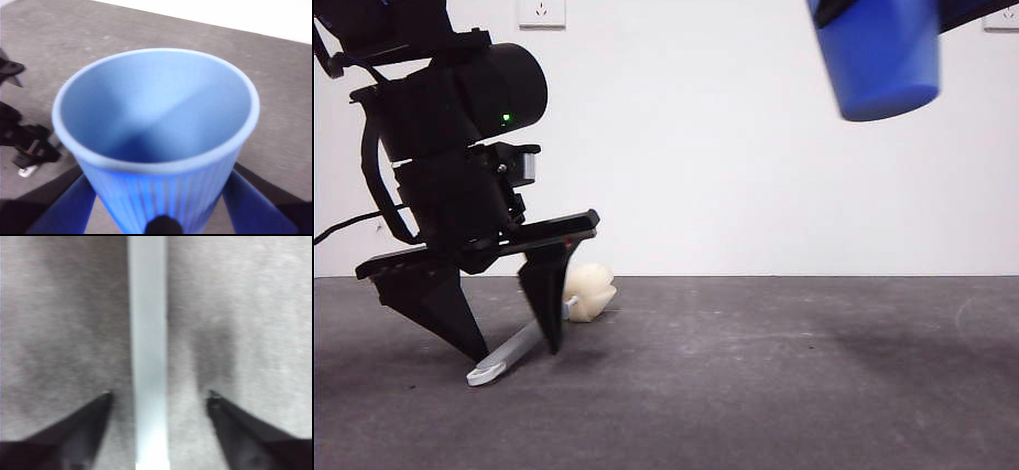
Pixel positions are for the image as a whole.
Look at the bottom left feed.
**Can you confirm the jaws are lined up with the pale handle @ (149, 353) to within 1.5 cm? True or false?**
false

